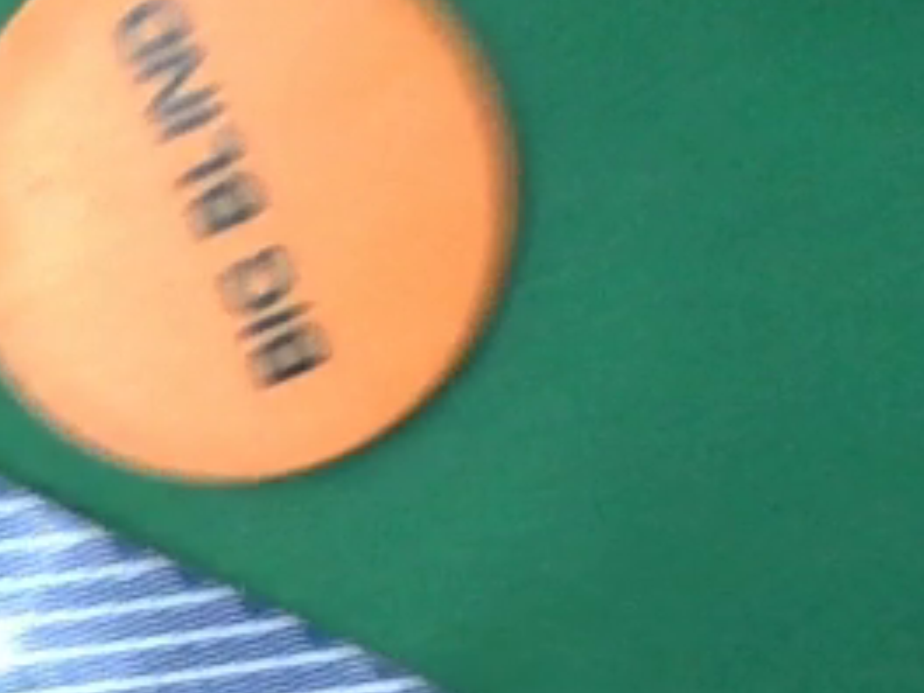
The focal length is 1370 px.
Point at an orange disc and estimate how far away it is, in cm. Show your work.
Position in the image: (229, 166)
Edge pixels: (31, 0), (425, 393)
Span in pixels = sqrt((425 - 31)^2 + (393 - 0)^2) = 556 px
Real span: about 4.8 cm
Distance = focal length * real span / span in pixels = 1370 * 4.8 / 556 = 11.8 cm
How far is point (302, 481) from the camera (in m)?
0.124
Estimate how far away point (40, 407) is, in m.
0.120
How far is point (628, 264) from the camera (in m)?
0.122
